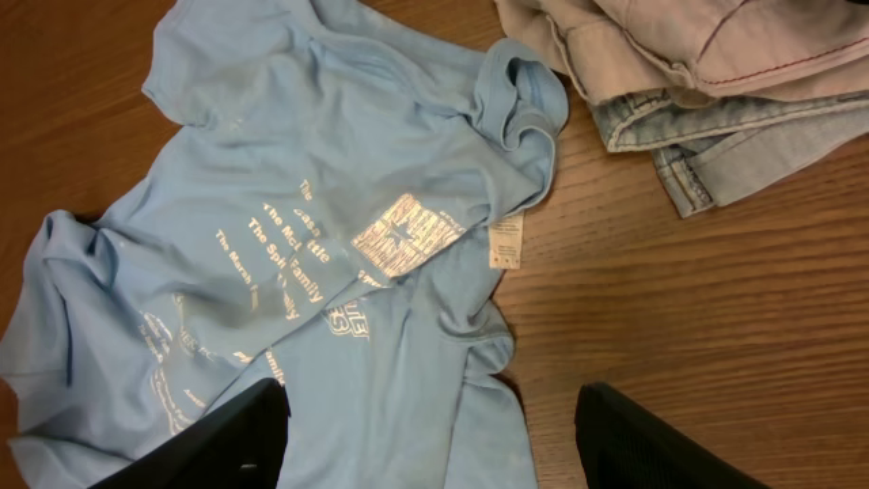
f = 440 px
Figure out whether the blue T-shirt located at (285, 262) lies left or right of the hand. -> left
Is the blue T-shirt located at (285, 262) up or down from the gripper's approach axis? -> down
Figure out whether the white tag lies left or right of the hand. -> right
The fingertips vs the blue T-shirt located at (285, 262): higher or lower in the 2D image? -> lower
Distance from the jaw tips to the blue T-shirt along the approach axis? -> 23.4 centimetres
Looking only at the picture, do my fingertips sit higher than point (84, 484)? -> yes
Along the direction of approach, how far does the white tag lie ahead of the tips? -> 19.9 centimetres
